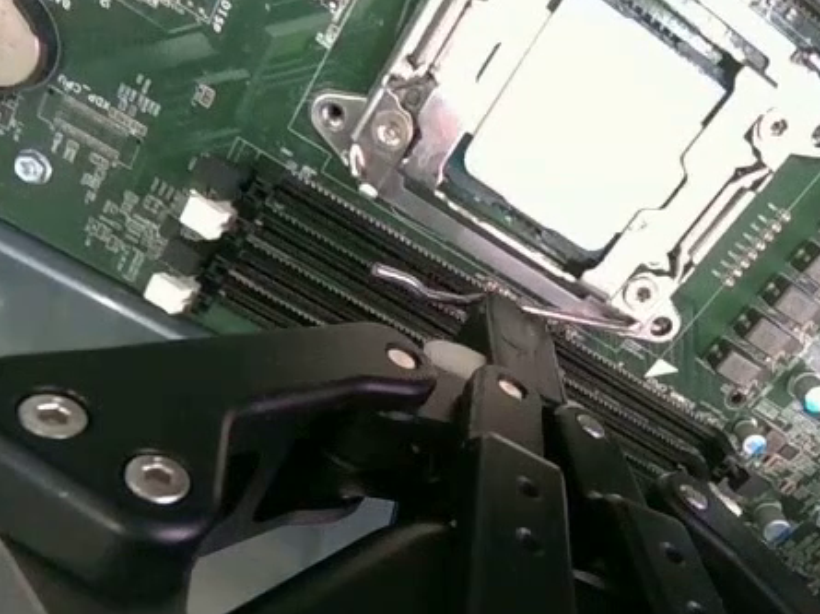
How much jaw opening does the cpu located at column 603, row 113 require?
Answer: 4.5 centimetres.
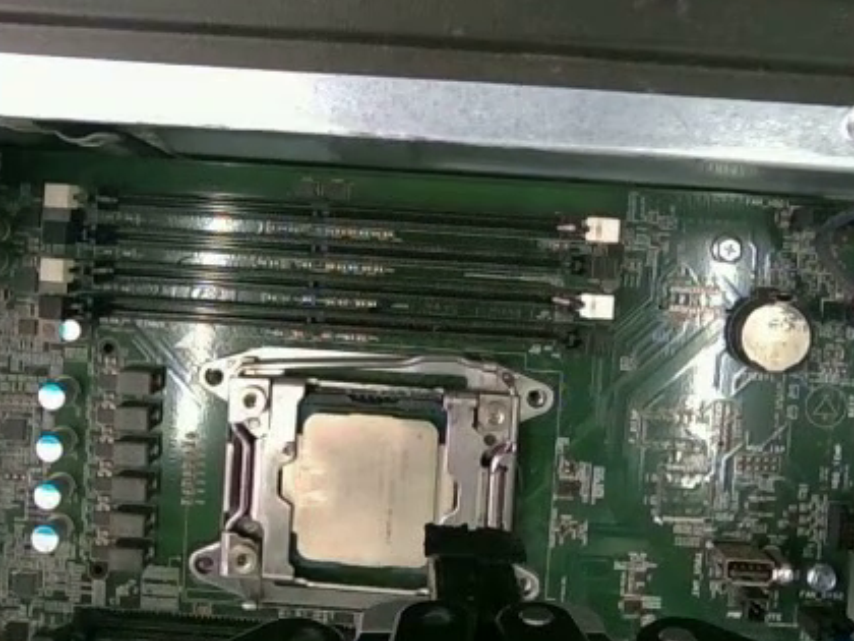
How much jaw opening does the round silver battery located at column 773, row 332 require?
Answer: 2.4 centimetres.
